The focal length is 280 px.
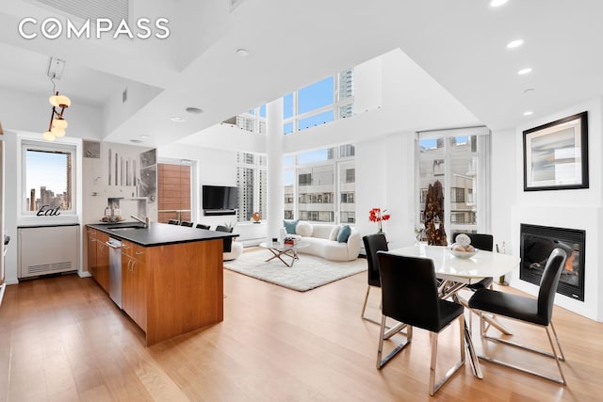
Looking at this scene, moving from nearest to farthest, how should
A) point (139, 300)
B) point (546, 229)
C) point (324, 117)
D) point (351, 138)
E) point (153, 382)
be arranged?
point (153, 382) < point (139, 300) < point (546, 229) < point (351, 138) < point (324, 117)

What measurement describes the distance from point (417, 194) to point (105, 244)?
5.19 m

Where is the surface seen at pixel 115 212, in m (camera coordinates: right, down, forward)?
(-3.28, 0.20, 4.99)

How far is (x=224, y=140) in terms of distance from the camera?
23.3ft

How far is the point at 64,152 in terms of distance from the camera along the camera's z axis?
5012 mm

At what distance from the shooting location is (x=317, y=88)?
7.69 m

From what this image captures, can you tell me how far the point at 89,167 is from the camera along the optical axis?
4.73 m

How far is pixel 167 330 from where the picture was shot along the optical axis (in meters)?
2.62

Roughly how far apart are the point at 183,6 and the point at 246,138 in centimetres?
530

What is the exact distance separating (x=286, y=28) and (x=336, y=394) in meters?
2.34

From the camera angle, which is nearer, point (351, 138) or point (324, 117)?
point (351, 138)

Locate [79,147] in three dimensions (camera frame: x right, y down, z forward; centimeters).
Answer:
(-377, -91, 482)

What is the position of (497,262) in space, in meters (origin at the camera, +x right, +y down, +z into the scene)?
(1.69, 0.53, 2.44)

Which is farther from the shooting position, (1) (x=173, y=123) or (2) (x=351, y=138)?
(2) (x=351, y=138)

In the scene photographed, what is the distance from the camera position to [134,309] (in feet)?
9.15

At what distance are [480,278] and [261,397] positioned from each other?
1.67 meters

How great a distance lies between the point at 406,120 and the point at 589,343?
3.97 m

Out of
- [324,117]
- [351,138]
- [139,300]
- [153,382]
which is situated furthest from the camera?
[324,117]

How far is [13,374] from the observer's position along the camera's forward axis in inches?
81.7

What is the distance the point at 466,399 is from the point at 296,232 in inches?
216

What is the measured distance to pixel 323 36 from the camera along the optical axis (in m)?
1.80

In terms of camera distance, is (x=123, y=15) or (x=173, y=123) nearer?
(x=123, y=15)

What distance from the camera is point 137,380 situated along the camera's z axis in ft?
6.59
